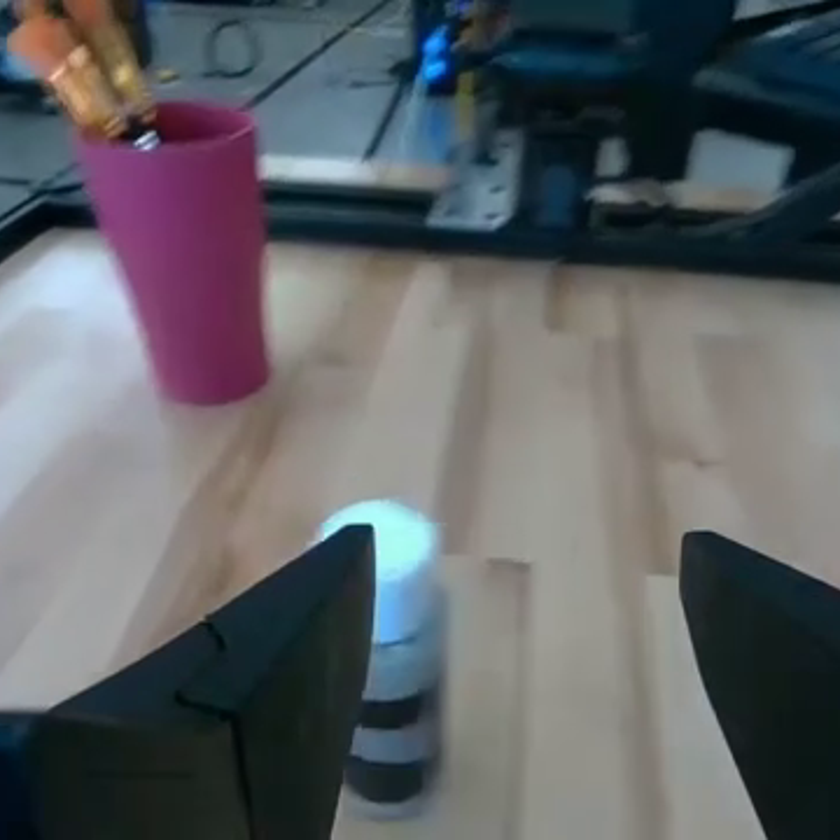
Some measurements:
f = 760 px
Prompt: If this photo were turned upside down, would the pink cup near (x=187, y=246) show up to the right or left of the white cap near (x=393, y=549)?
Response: Right.

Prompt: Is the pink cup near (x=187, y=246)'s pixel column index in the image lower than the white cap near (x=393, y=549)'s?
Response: Yes.

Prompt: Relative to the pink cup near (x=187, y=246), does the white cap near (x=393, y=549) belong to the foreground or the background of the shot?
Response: The foreground.

